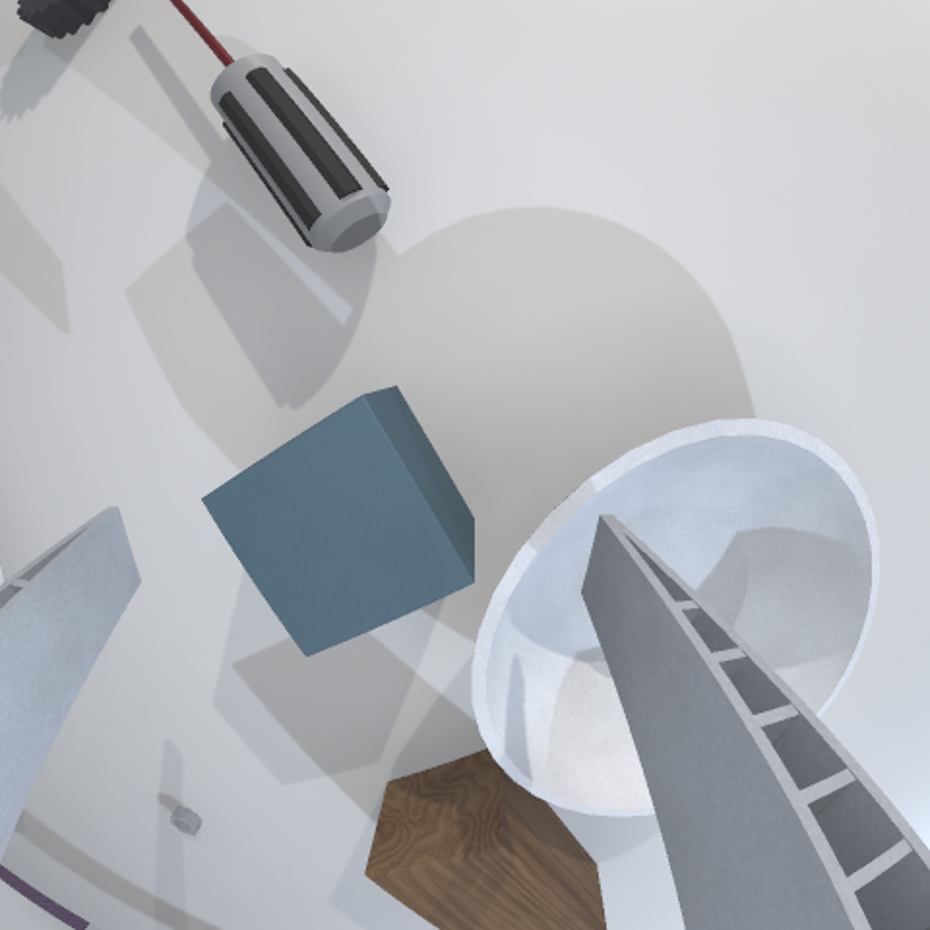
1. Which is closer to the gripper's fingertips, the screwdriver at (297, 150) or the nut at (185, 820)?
screwdriver
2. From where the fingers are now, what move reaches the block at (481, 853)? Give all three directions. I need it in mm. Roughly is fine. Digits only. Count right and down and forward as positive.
+30, +78, -24
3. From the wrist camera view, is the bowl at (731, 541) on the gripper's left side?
No
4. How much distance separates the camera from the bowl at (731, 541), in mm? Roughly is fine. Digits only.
105
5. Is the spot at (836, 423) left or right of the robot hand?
right
